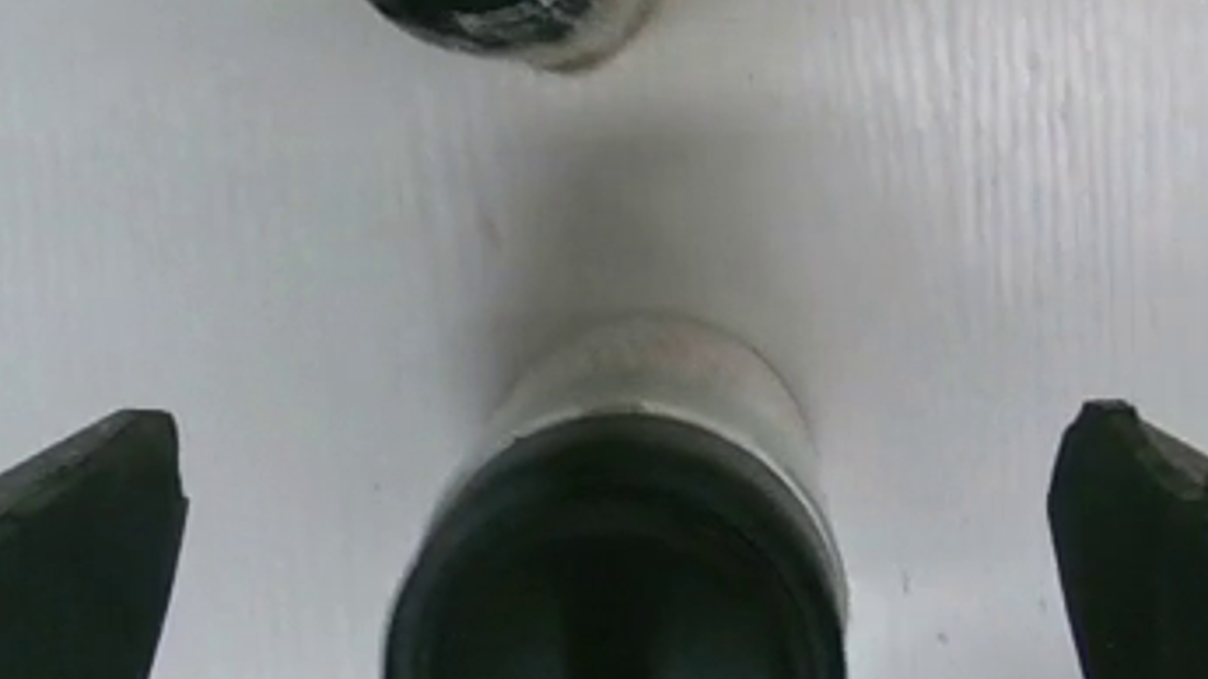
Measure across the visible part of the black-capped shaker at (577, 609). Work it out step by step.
Real size ≈ 5.7 cm
Edges: (397, 609), (842, 609)
Apparent size = 842 - 397 = 445 px
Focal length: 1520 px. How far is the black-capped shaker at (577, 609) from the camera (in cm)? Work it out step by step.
Distance = focal length * real size / apparent size = 1520 * 5.7 / 445 = 19.5 cm
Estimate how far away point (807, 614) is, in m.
0.194
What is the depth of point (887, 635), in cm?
30.7
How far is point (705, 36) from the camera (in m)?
0.295
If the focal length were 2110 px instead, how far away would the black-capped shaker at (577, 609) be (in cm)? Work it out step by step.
Distance = focal length * real size / apparent size = 2110 * 5.7 / 445 = 27.0 cm
